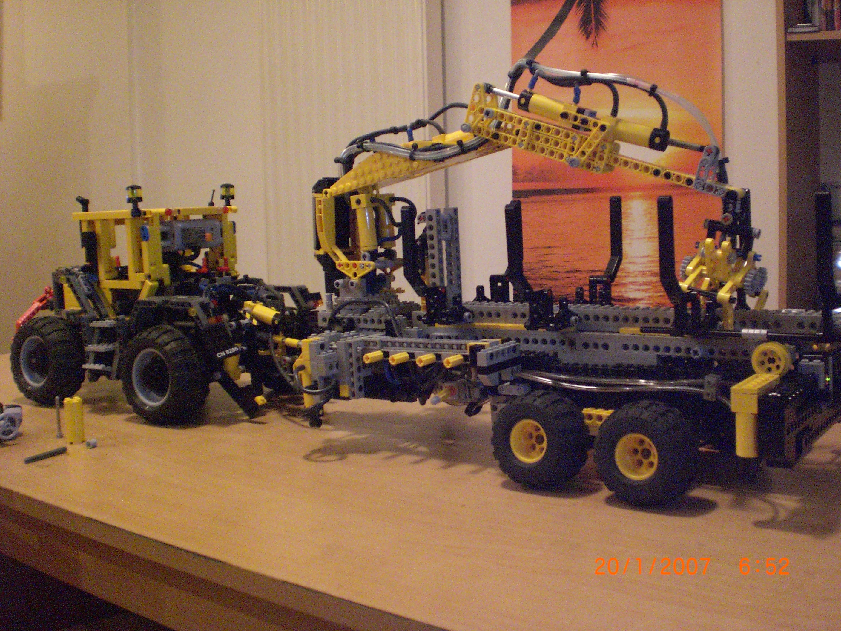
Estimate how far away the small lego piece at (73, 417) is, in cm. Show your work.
Endpoints: (72, 396), (75, 444)
Physical size: about 4.4 cm
Size in pixels = sqrt((75 - 72)^2 + (444 - 396)^2) = 48 px
Focal length: about 920 px
Depth = focal length * physical size / size in pixels = 920 * 4.4 / 48 = 84.3 cm
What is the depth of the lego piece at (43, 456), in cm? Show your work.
Endpoints: (24, 461), (66, 448)
Physical size: about 3.9 cm
Size in pixels = sqrt((66 - 24)^2 + (461 - 448)^2) = 44 px
Depth = focal length * physical size / size in pixels = 920 * 3.9 / 44 = 81.5 cm
